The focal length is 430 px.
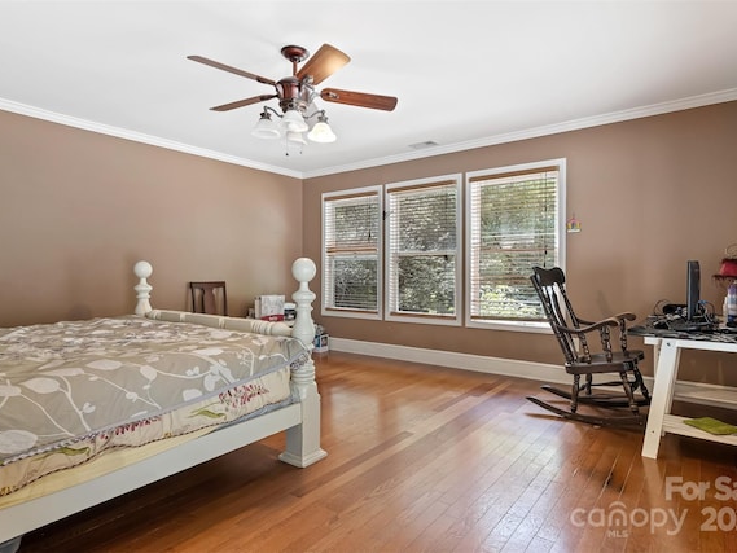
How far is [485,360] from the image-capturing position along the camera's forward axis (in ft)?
14.3

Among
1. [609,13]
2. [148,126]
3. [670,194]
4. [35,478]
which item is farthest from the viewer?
[148,126]

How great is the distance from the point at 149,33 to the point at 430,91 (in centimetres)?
184

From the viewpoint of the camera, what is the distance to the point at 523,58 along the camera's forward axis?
2.68 m

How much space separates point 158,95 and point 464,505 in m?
3.44

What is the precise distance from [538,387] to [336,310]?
2.74 metres

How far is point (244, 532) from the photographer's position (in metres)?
1.75

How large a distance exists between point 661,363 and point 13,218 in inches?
185

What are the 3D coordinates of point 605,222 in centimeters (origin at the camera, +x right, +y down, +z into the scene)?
(206, -47, 367)

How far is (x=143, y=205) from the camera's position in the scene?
14.2 feet

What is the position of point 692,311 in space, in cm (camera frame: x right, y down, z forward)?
(203, 22, 262)

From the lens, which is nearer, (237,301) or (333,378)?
(333,378)

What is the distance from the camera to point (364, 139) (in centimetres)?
438

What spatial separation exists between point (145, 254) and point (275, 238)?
1.60 m

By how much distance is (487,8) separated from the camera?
7.17 feet

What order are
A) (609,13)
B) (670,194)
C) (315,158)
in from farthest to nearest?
(315,158) → (670,194) → (609,13)

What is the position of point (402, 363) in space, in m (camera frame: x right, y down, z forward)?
(0.38, 0.96, 4.79)

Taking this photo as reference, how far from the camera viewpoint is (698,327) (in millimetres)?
2456

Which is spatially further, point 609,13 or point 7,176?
point 7,176

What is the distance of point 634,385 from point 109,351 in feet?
10.4

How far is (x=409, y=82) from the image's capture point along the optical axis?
3061 mm

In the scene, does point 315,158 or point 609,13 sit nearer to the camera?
point 609,13

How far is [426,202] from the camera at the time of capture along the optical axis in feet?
15.8
